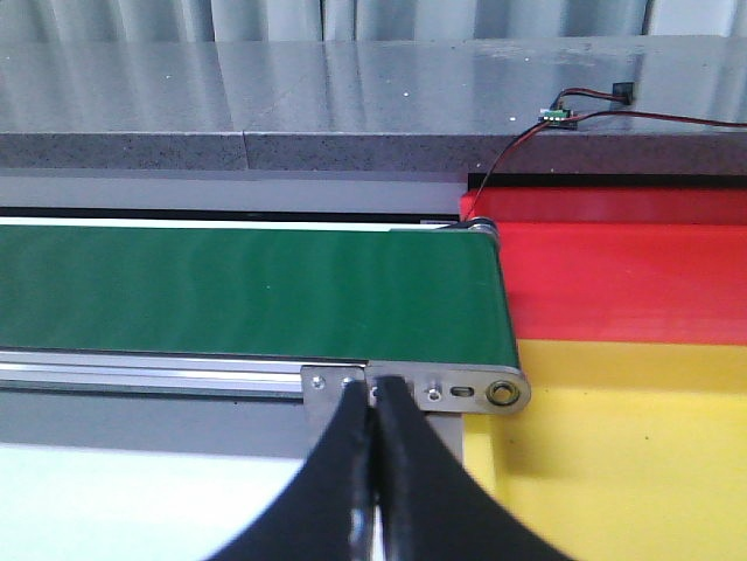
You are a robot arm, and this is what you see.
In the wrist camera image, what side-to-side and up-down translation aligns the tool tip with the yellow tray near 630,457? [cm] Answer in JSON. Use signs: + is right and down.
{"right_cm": 13.8, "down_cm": 13.7}
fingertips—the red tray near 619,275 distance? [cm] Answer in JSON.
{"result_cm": 42.0}
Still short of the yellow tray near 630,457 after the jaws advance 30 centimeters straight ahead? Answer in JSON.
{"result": false}
